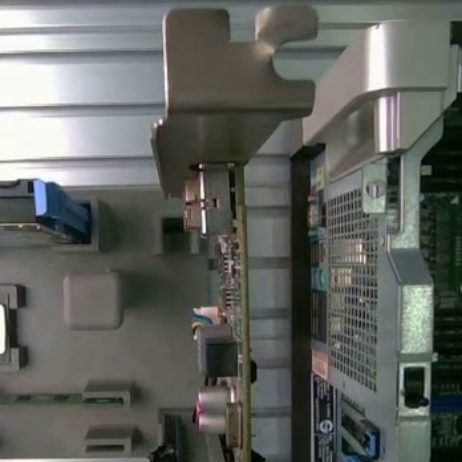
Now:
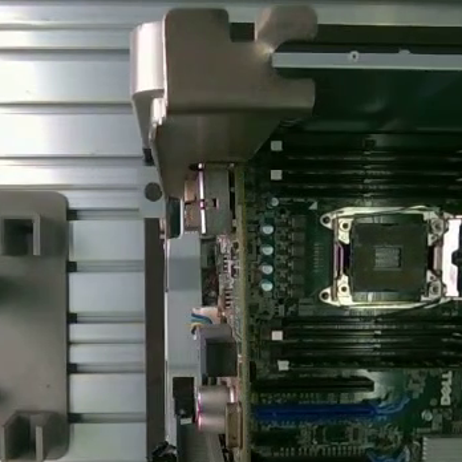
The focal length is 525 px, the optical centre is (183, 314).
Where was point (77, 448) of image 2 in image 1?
hidden
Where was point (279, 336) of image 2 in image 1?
hidden
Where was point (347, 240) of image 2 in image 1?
out of view
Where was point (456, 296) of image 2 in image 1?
out of view
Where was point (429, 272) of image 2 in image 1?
out of view
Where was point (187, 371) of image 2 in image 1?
[419, 362]
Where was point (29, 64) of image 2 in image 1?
hidden
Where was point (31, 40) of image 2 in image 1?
hidden
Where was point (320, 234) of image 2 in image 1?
out of view
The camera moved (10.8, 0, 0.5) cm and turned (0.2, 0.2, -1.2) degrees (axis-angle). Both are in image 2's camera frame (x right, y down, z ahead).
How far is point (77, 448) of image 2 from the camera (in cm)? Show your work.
Match in image 1: hidden, so can't triangulate
Depth by eye ≈ 41.4 cm
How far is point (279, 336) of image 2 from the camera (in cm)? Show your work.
Match in image 1: hidden, so can't triangulate
Depth by eye ≈ 37.3 cm
